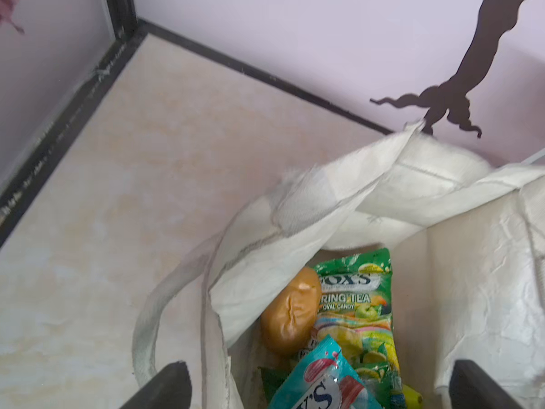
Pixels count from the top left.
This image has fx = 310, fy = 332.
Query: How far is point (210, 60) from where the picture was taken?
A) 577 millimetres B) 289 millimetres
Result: A
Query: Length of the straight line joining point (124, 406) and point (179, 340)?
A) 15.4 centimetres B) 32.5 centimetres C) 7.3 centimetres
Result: B
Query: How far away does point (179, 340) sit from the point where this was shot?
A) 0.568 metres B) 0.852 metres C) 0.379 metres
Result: C
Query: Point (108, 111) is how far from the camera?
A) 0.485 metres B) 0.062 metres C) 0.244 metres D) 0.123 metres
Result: A
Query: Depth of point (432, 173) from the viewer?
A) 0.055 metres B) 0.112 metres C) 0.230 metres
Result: C
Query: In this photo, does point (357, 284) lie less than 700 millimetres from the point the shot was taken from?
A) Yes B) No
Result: A
